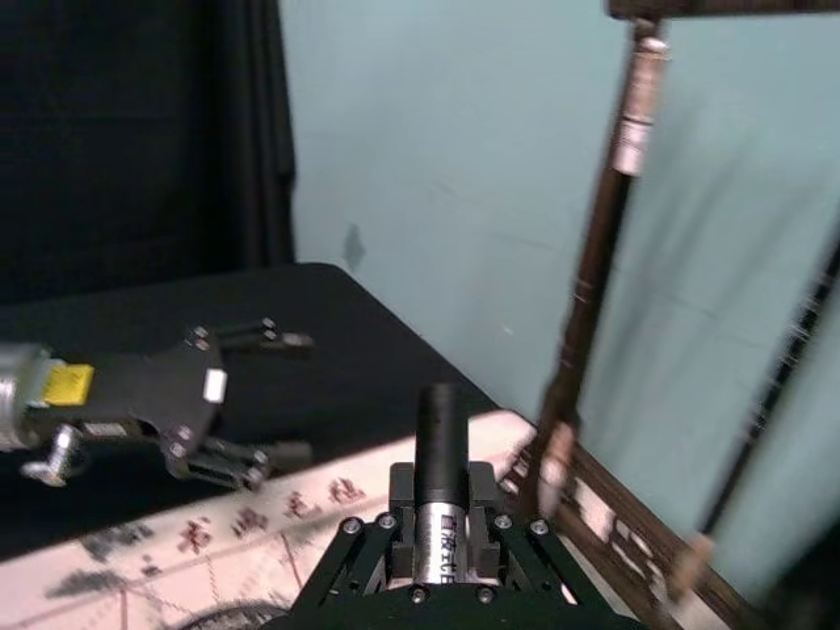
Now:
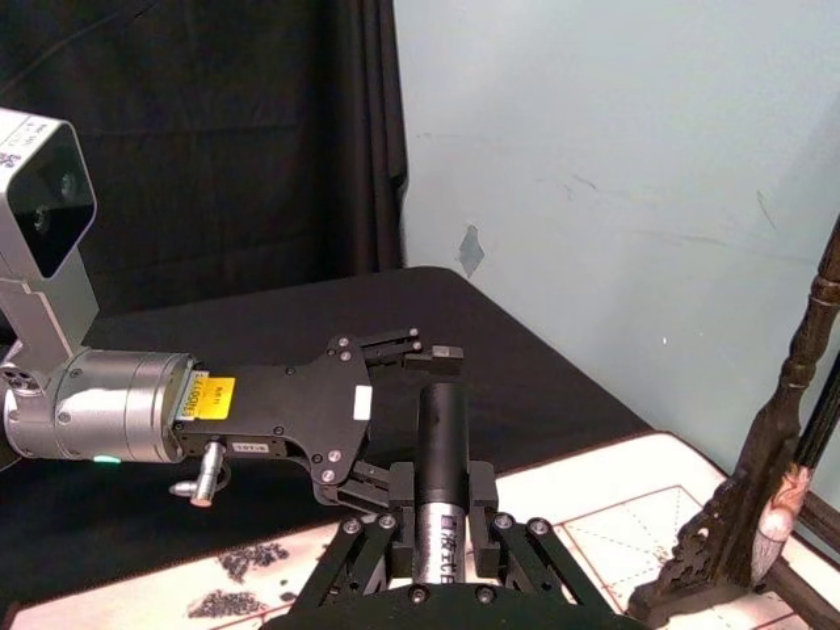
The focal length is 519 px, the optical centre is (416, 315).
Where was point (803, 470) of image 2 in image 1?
[567, 427]
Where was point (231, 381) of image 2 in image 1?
[88, 369]
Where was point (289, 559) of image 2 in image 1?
[154, 538]
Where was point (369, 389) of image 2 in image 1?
[221, 373]
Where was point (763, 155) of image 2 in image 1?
[570, 174]
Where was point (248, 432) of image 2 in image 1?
[102, 414]
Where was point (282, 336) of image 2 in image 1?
[161, 330]
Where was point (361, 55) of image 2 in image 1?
[247, 53]
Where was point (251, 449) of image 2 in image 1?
[107, 431]
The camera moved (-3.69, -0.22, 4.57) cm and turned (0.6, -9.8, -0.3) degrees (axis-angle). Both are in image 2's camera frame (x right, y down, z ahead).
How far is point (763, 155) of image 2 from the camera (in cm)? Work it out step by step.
Same point in image 1: (570, 174)
Lens distortion: small
Without the rotation = (570, 174) rotated by (-0.6, 9.8, 0.3) degrees = (673, 171)
Shift in x = 673 - 763 = -90 px
Pixels from centre = 673 - 416 = 257 px
Depth = (focal length · move right - pixels from centre · move ahead) / shift = (519 · (-3.69) - 257 · 4.57) / (-90) = (-1915.11 - 1174.49) / (-90) = -3089.6 / (-90) = 34.3 cm
